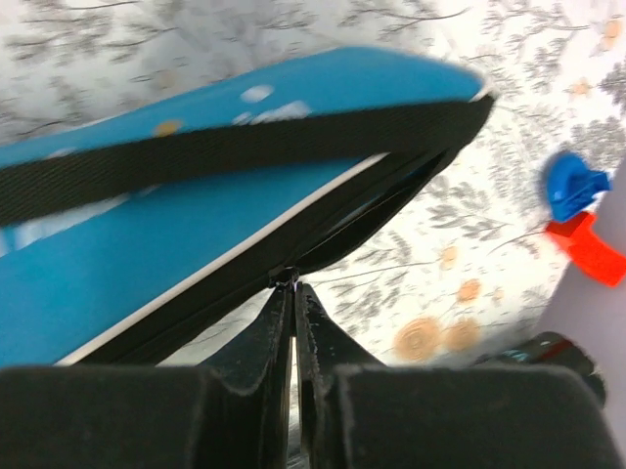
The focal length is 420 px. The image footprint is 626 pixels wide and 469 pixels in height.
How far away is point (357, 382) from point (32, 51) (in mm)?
231

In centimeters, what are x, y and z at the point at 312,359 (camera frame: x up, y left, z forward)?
(-2.4, 0.0, 8.1)

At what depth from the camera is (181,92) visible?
0.718ft

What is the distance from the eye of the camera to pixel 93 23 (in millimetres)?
198

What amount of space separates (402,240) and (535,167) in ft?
0.384

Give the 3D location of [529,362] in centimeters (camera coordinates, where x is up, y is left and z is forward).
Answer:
(-9.6, -16.2, 32.0)

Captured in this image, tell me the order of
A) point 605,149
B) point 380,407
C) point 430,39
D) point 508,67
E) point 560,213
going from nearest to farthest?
point 380,407 → point 430,39 → point 508,67 → point 560,213 → point 605,149

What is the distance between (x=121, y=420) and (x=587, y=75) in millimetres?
370

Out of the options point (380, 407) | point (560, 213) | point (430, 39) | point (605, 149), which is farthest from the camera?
point (605, 149)

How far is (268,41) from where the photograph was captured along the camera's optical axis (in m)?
0.228

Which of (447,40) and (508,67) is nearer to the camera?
(447,40)

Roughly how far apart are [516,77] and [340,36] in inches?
5.12

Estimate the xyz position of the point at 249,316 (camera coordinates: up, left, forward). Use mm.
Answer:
(-53, 41, 272)

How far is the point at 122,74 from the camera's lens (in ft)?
0.685

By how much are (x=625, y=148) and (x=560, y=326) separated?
0.505 feet

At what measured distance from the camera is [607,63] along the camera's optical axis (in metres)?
0.311

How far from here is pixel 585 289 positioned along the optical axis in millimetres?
362

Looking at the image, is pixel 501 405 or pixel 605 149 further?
pixel 605 149

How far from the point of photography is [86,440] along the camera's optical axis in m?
0.030

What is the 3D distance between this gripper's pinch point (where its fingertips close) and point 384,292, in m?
0.164

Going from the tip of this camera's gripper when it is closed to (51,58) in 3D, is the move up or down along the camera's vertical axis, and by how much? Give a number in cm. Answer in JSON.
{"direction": "up", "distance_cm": 10.4}

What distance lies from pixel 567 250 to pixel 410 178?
9.01 inches

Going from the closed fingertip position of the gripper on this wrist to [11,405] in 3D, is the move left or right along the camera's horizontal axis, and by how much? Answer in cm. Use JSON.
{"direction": "left", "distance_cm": 1.6}

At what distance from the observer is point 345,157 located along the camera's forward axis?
0.167 meters

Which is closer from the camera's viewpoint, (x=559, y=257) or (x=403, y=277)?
(x=403, y=277)

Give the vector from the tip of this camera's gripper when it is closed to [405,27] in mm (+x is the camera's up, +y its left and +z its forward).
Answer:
(142, -61, 103)

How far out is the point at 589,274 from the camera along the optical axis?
35.5 centimetres
